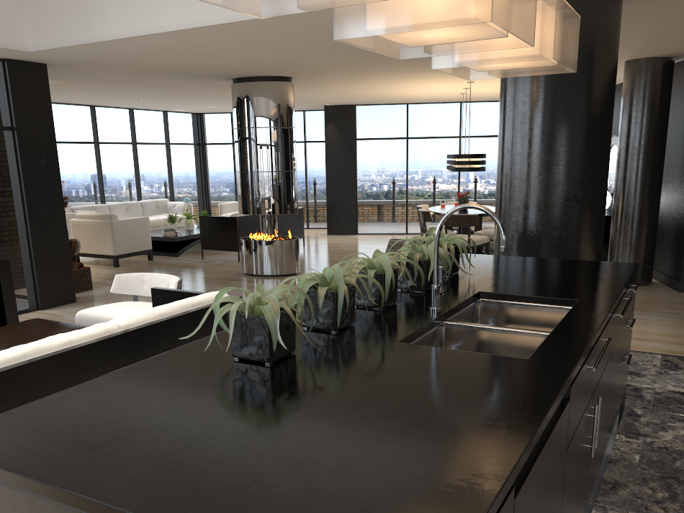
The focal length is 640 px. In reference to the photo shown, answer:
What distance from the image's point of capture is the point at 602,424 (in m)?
2.58

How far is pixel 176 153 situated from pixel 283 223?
454cm

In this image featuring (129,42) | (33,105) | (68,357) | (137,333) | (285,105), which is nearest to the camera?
(68,357)

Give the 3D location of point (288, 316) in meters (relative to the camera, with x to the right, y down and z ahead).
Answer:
(-0.16, 0.18, 1.91)

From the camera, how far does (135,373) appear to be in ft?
5.92

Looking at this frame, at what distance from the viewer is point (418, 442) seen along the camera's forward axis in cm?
132

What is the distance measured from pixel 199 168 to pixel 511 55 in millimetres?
13427

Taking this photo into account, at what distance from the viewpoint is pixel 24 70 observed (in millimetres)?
7129

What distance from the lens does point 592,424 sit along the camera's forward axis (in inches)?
89.1

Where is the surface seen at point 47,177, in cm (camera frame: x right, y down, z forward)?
(-336, -89, 740)

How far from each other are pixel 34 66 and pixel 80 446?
276 inches

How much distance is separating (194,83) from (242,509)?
908 centimetres

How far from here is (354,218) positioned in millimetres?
14051

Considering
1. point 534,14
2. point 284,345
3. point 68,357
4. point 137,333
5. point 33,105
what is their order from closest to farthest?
point 284,345, point 534,14, point 68,357, point 137,333, point 33,105

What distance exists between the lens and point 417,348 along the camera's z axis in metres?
1.99

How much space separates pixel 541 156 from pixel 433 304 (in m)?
2.55

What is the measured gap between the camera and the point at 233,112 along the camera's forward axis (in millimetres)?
9109

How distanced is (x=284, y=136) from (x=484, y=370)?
24.8ft

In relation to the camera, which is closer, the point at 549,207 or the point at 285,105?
the point at 549,207

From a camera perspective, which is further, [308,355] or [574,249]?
[574,249]

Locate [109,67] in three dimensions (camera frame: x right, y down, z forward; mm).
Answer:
(-2734, -2206, 7731)

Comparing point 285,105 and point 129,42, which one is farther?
point 285,105

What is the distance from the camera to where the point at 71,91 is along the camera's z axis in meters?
10.3
